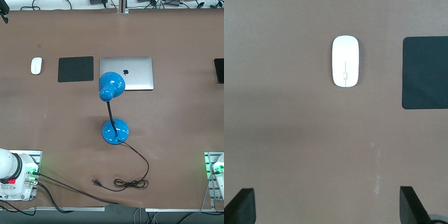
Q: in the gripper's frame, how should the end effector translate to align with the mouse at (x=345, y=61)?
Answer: Right: 1.3 cm, up: 11.2 cm
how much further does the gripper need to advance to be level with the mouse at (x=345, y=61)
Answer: 38.2 cm
